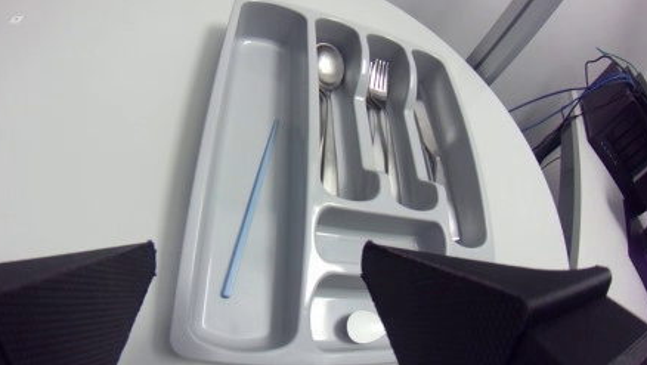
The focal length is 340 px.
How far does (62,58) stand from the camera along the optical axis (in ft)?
0.87

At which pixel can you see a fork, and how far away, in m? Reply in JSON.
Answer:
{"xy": [377, 80], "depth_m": 0.403}

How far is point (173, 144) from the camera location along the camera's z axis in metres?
0.28

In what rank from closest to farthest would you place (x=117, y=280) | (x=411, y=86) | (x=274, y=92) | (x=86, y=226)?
(x=117, y=280) → (x=86, y=226) → (x=274, y=92) → (x=411, y=86)

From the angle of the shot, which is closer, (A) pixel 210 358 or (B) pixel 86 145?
(A) pixel 210 358

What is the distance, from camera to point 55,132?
23.2cm

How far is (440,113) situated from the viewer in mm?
407

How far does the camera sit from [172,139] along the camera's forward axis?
27.7 cm

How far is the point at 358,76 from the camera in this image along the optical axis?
355 mm

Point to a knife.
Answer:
(426, 141)

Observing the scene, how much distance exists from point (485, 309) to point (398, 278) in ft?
0.11

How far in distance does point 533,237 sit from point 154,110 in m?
0.51

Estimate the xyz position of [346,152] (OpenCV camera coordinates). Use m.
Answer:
(0.023, -0.030, 0.340)

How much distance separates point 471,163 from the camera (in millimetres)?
350

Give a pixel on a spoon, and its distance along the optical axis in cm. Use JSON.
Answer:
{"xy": [328, 65], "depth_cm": 37.2}

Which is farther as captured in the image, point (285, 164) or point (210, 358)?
point (285, 164)

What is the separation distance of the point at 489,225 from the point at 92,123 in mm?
401

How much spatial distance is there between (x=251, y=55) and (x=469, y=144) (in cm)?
27.0

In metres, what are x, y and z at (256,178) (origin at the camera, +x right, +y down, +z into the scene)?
(-0.059, -0.004, 0.290)

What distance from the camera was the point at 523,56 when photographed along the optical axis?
834mm

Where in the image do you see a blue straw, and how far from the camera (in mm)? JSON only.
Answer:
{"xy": [250, 212], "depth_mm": 271}

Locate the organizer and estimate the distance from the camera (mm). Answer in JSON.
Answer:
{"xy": [200, 182], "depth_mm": 222}
